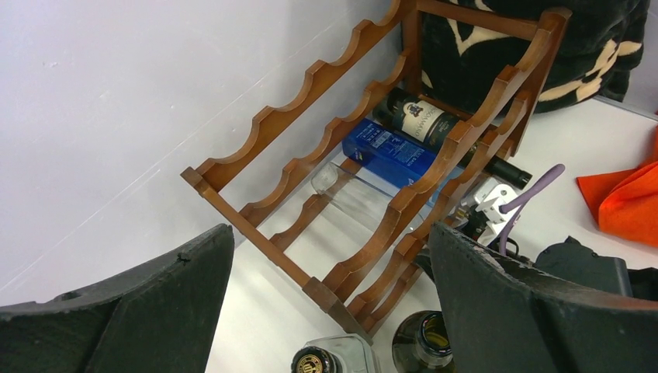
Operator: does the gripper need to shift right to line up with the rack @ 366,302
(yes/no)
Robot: yes
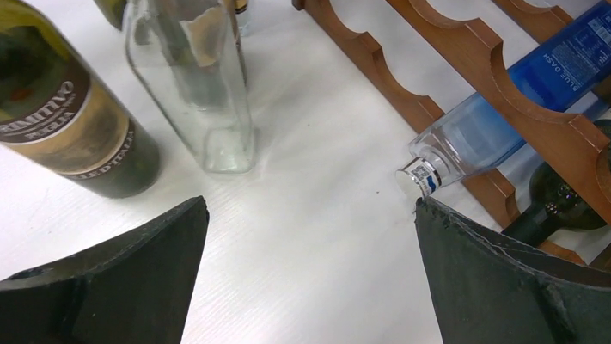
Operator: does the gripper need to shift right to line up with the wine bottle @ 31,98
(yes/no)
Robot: no
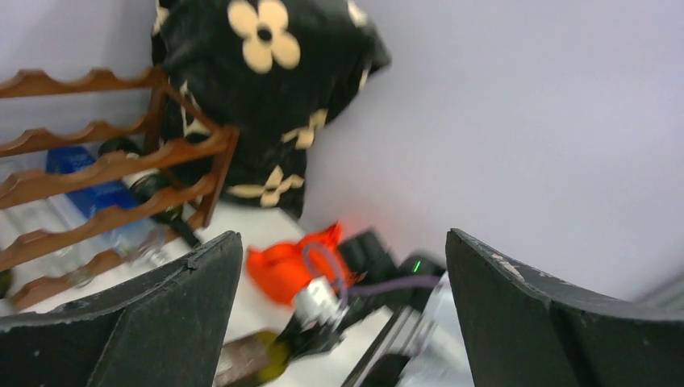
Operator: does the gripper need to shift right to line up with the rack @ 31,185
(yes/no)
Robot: no
